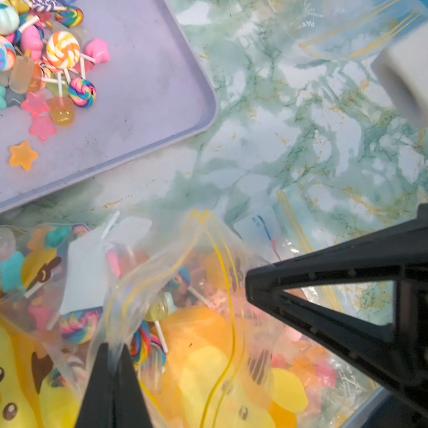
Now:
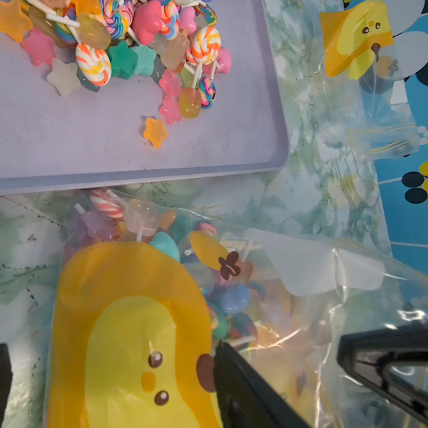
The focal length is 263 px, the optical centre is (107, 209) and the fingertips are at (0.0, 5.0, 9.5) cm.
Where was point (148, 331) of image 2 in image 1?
out of view
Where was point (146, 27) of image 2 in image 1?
out of view
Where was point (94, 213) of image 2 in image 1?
out of view
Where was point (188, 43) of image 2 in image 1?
[43, 58]
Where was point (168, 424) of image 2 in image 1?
out of view
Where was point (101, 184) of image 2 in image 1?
out of view
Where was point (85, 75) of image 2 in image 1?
out of view
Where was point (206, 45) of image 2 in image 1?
[60, 51]
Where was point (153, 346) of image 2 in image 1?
out of view
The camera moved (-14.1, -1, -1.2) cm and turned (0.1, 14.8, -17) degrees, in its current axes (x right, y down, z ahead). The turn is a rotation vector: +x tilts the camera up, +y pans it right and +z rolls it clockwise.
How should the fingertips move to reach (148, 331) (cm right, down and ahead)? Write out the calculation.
In image 1: out of view, so can't triangulate
Estimated depth ≈ 12.8 cm
Right of the camera ≈ 2.0 cm
Down from the camera ≈ 5.6 cm
From the fingertips = (right, down, depth) - fingertips = (2.0, 5.6, 12.8) - (0.0, 5.0, 9.5) = (2.0, 0.6, 3.3) cm
Between the fingers? no
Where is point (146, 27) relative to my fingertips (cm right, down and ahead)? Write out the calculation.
In image 1: out of view, so can't triangulate
Estimated depth ≈ 17.8 cm
Right of the camera ≈ 2.6 cm
Down from the camera ≈ -11.5 cm
From the fingertips = (right, down, depth) - fingertips = (2.6, -11.5, 17.8) - (0.0, 5.0, 9.5) = (2.6, -16.5, 8.3) cm
Between the fingers? no
